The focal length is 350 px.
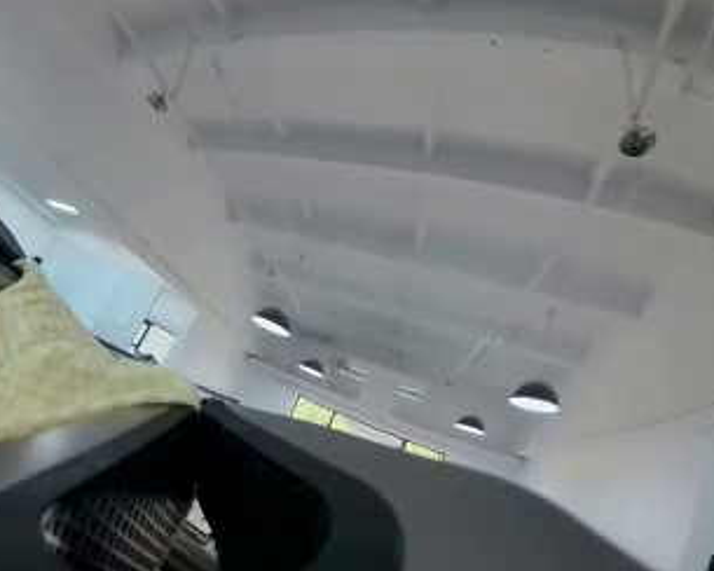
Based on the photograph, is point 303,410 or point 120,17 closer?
point 120,17

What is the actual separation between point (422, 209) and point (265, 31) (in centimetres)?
260.1

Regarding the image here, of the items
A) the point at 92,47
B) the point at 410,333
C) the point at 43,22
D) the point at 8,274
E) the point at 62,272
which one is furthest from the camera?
the point at 410,333

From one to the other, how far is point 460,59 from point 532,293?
2.975 meters

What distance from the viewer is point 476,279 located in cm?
467.2

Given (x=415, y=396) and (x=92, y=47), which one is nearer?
(x=92, y=47)

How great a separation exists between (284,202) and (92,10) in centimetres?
348.0

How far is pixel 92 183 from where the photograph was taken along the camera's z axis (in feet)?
9.709

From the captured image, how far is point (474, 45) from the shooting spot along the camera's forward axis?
211.0 cm

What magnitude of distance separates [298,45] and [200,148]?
216.3 cm

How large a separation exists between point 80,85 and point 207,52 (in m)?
1.384

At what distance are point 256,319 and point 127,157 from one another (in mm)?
2669

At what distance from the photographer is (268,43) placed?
2386 millimetres

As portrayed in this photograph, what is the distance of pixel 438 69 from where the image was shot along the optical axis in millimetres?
2589

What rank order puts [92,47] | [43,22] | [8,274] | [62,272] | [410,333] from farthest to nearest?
1. [410,333]
2. [62,272]
3. [92,47]
4. [43,22]
5. [8,274]

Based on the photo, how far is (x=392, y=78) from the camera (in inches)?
109.18

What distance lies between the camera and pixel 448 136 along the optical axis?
10.608ft

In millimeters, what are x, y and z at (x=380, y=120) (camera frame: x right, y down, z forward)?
(294, -1527, 3245)

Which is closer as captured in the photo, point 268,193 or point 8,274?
point 8,274

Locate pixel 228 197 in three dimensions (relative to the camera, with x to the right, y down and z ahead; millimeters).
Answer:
(-1969, -1384, 5199)

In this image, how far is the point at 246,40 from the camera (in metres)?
2.327

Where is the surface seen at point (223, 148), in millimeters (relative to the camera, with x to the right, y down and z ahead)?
(-1527, -1661, 3832)

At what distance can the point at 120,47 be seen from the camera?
2522mm
